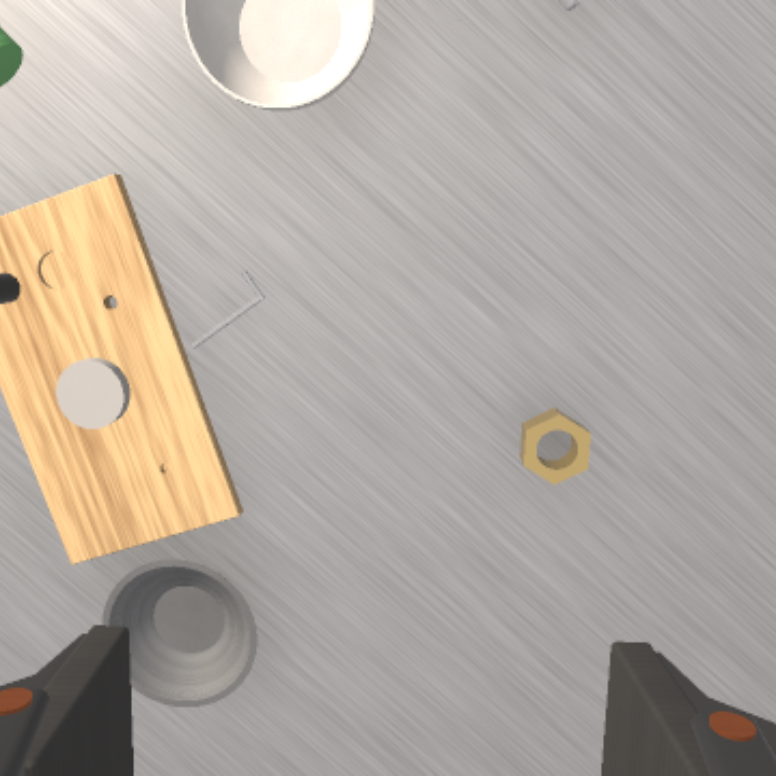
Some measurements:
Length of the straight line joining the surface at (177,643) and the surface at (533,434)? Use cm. 23.5 cm
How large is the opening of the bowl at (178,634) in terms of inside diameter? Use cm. 8.0 cm
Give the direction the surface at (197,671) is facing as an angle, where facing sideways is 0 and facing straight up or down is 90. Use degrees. 53 degrees
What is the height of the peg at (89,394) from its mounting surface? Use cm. 0.9 cm
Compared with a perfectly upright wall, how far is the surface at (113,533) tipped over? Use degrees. 90 degrees
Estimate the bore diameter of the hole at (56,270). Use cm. 2.1 cm
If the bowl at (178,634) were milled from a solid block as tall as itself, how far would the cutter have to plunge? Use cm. 1.7 cm
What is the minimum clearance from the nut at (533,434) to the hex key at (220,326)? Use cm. 15.0 cm
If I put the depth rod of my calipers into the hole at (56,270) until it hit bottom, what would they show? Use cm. 0.4 cm
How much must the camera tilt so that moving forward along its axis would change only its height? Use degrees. 11 degrees
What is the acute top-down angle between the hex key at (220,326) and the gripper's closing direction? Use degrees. 36 degrees
